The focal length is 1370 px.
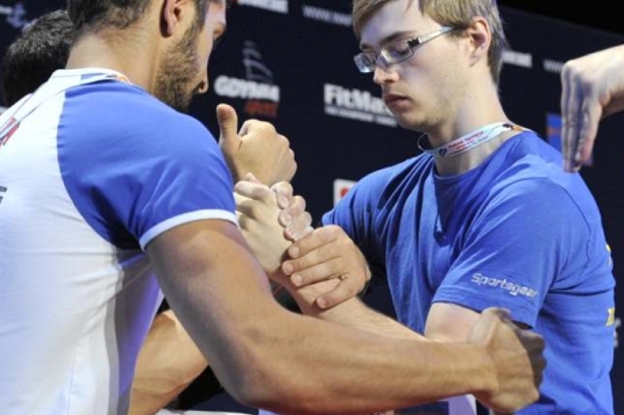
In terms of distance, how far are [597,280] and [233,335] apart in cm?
83

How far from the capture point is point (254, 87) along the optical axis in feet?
16.8

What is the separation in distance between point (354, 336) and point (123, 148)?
342mm

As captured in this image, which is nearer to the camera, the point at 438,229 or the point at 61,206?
the point at 61,206

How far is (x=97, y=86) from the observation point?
1.66 meters

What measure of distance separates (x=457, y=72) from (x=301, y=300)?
629mm

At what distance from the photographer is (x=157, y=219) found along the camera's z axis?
1513 mm

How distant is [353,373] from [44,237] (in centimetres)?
38

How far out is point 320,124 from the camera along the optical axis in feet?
17.4

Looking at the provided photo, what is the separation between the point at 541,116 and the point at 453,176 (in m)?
3.80

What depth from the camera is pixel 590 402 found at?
2046 mm

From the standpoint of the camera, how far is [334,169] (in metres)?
5.33

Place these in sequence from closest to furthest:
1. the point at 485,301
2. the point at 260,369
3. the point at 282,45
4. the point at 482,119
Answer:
the point at 260,369 → the point at 485,301 → the point at 482,119 → the point at 282,45

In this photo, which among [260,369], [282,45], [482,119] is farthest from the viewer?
[282,45]

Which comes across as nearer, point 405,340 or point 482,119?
point 405,340

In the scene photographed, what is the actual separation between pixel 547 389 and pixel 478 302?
202 mm

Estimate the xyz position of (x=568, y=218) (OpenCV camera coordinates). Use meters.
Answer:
(0.39, 0.02, 2.07)

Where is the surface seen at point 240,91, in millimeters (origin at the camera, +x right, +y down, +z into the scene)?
(-264, -428, 5087)

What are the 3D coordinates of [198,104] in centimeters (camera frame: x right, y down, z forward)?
(-41, -38, 502)

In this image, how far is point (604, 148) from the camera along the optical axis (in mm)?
6218

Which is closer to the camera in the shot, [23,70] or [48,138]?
[48,138]

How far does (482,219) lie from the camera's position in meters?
2.07

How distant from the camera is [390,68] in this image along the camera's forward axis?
2.41m
